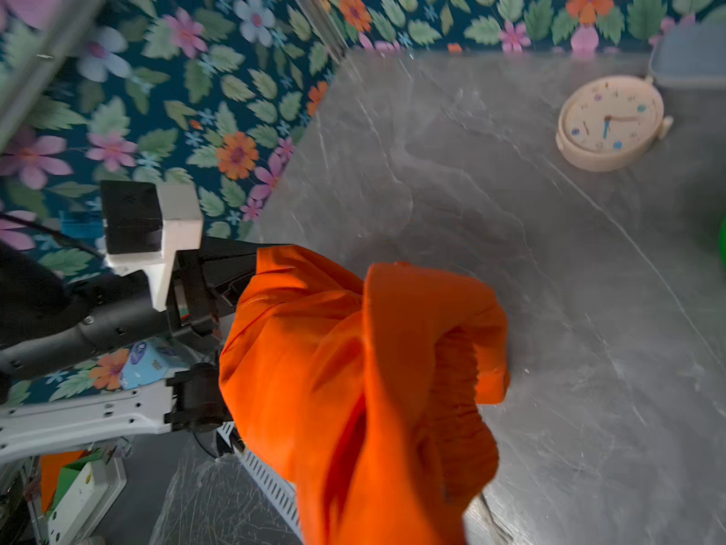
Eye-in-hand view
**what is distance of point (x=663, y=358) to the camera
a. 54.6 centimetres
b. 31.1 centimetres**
b

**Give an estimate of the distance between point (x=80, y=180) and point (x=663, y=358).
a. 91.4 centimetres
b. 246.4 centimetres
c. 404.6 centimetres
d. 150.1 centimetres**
a

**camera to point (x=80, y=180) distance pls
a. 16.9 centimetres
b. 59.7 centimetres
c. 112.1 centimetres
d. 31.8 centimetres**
b

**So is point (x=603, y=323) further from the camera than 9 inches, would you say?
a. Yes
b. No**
a

